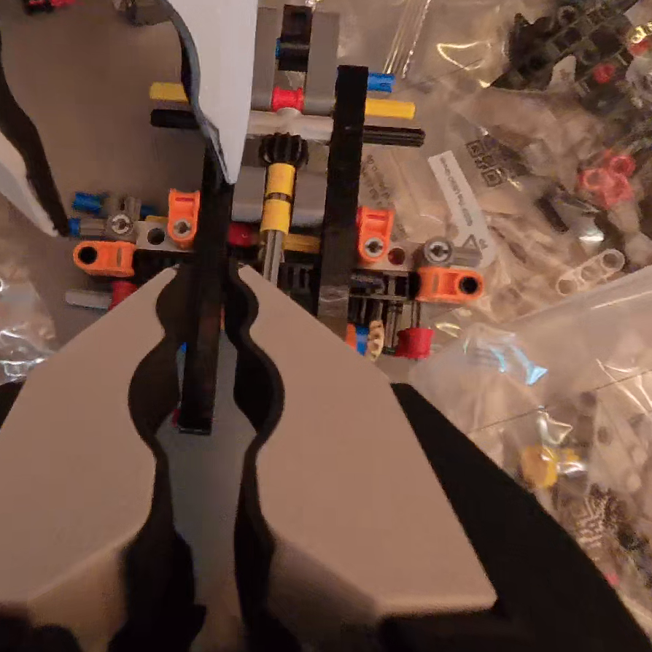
How far would I have to move to get from the assembly located at (280, 202) to pixel (457, 357) in a straight line? Answer in cm.
Answer: 7.7 cm
camera to the assembly located at (280, 202) distance pls
Answer in cm.
Answer: 15.1 cm
Estimate the distance from the camera to pixel (457, 357). Answer in cm.
Answer: 19.2 cm
Work out how far pixel (195, 513) is from the camera's viewpoint. Answer in cm.
Answer: 16.1 cm
How far is pixel (645, 251) from me, looking through this camera? Answer in cm.
Answer: 21.1 cm
Less than 42 cm from the camera: is that where pixel (36, 75) is? Write 1 for yes and 0 for no.
Answer: 1
What is the depth value of pixel (119, 482)? Answer in cm.
Answer: 7.3 cm
